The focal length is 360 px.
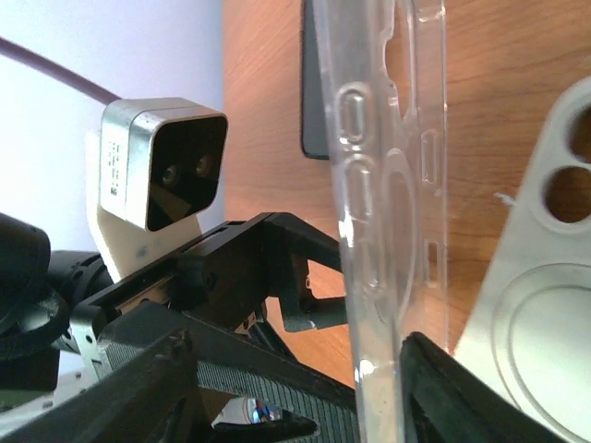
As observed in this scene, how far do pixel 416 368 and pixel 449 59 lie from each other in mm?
132

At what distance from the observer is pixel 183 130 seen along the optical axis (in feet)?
0.40

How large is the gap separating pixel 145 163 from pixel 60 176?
0.59 m

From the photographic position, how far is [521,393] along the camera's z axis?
0.383ft

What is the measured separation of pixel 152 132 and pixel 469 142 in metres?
0.12

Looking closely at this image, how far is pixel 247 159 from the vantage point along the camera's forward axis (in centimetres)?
47.4

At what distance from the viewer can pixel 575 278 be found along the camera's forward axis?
0.329 feet

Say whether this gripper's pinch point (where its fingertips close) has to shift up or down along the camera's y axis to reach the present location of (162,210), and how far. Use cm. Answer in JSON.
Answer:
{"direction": "up", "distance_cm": 3.6}

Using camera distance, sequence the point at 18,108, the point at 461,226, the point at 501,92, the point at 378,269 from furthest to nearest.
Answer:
the point at 18,108, the point at 461,226, the point at 501,92, the point at 378,269

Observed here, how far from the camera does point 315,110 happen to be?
25.2cm

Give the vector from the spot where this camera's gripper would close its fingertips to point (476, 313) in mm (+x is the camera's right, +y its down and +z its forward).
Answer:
(66, 2, 38)

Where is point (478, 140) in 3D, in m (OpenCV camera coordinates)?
(0.073, -0.031, 0.142)

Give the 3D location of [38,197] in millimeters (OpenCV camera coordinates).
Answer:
(-425, -38, 591)

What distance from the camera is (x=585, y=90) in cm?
9.7

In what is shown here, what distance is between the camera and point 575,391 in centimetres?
10.2

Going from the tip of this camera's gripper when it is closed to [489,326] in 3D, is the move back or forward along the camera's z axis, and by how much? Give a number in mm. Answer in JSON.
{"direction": "forward", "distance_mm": 32}

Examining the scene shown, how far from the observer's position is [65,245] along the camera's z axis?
61.7cm

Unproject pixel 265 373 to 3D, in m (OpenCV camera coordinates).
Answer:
(-0.008, 0.043, 0.100)

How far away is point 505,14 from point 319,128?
13.4 cm

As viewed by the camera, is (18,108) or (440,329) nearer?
(440,329)

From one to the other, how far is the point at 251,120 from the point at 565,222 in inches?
15.17

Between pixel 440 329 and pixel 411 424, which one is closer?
pixel 411 424

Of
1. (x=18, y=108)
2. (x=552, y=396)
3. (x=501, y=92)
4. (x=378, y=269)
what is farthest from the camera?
(x=18, y=108)

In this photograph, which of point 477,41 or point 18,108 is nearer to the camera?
point 477,41

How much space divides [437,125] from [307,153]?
12.3cm

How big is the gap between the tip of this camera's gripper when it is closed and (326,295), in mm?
183

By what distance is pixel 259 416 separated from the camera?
399mm
